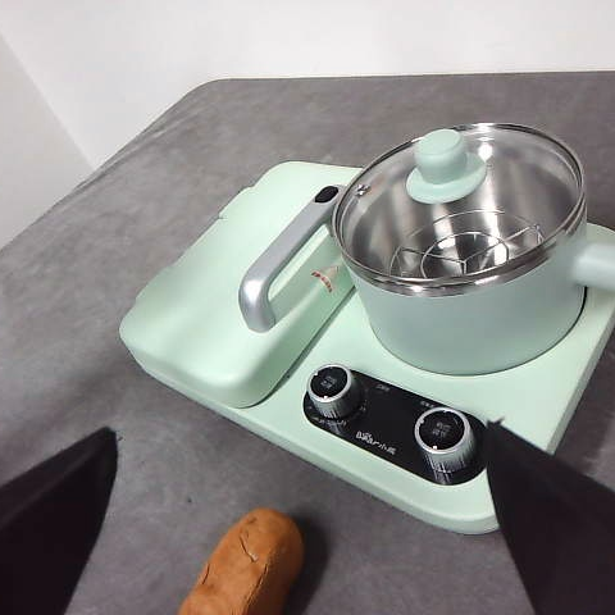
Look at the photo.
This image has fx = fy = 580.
If the pot at pixel (487, 240) were pushed directly toward the centre of the photo, which way would it move in the image, left or right?
(A) right (B) left
-> (B)
Were the lid at pixel (467, 205) exchanged with an item placed at the very middle of the picture, in which direction, right or left, would the item be carried?
(A) left (B) right
-> (B)
Nudging the lid at pixel (467, 205) sideways with fingers on its left side in the camera's view: toward the gripper or away from the gripper?
(A) away from the gripper (B) toward the gripper
-> (A)
If the photo were rotated 360 degrees, which side would the pot at pixel (487, 240) end up on, left or right?
(A) right (B) left
-> (A)
